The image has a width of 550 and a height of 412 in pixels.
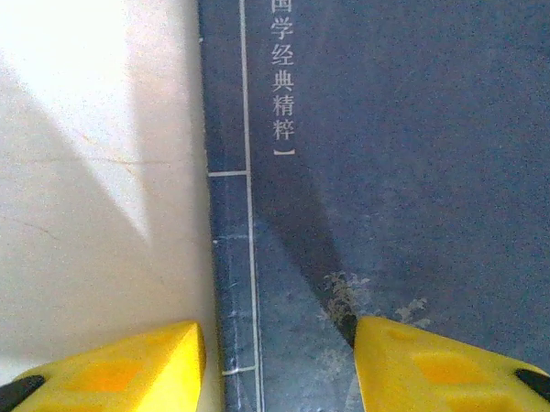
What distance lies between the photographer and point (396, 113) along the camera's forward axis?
0.086m

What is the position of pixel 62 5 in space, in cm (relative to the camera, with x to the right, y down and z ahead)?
(-4.1, -3.9, 6.7)

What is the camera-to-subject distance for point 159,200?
81 mm

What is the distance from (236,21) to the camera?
7.3 cm

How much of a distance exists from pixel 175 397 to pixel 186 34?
0.077 metres

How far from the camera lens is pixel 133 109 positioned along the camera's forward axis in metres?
0.075

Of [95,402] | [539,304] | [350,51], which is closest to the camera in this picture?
[95,402]

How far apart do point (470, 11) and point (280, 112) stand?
0.053m

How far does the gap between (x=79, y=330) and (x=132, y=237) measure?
24 millimetres

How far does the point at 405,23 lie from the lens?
0.269ft

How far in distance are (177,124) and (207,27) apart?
0.070ft

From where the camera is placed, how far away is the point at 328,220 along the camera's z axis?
88mm

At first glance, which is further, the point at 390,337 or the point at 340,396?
the point at 340,396

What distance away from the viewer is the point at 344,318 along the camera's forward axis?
9.5 cm

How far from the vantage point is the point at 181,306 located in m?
0.087

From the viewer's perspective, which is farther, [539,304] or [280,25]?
[539,304]

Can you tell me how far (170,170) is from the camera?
81mm

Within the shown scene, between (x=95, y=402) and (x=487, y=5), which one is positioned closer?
(x=95, y=402)

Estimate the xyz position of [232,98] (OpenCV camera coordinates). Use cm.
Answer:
(-0.9, -2.3, 7.6)

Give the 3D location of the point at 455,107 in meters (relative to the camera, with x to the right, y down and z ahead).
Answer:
(0.045, -0.024, 0.089)

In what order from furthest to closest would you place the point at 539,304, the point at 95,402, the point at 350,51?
1. the point at 539,304
2. the point at 350,51
3. the point at 95,402

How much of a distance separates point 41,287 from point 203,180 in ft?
0.135
